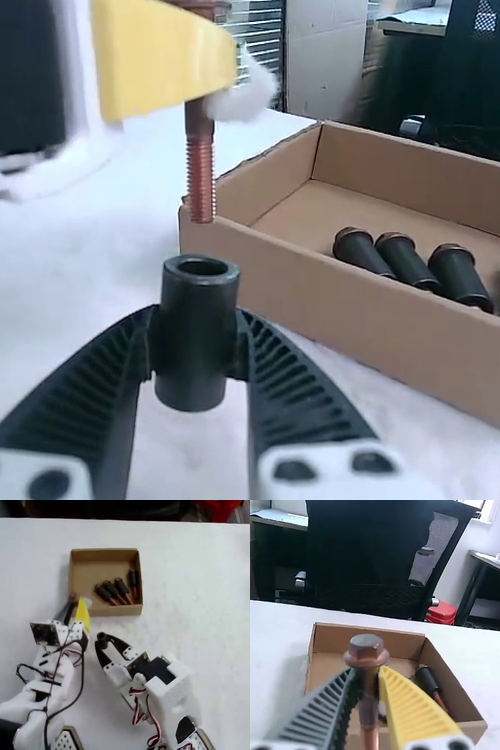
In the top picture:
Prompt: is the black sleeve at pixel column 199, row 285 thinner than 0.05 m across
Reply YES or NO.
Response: YES

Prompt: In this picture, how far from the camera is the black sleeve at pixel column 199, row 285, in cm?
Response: 11.3 cm

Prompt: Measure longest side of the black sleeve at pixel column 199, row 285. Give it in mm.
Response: 41 mm

